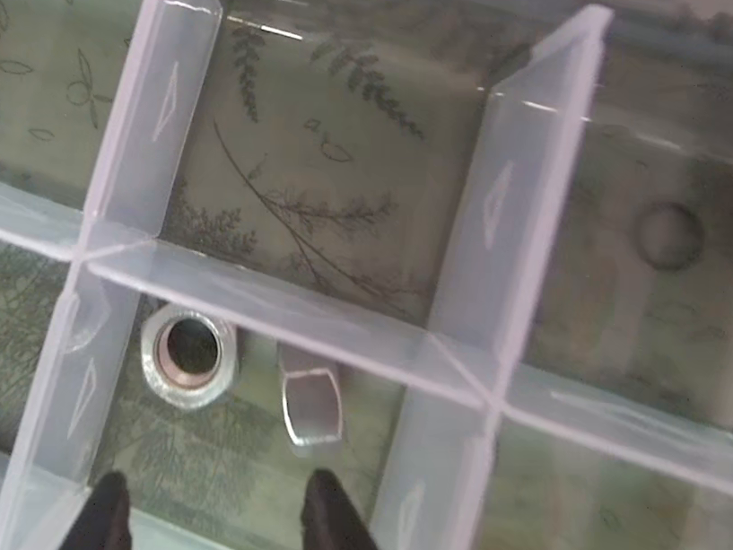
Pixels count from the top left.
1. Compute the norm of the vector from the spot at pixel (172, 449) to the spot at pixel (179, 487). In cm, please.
0.9 centimetres
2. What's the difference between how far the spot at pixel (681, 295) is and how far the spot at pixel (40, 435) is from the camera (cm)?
6.5 centimetres
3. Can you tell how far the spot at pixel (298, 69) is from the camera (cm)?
15.5 centimetres
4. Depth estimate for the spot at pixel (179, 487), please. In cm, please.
16.1 centimetres
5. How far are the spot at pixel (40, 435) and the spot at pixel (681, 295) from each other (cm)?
14.8 centimetres
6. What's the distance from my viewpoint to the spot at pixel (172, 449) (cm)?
16.0 centimetres
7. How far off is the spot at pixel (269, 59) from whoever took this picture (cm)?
15.4 centimetres
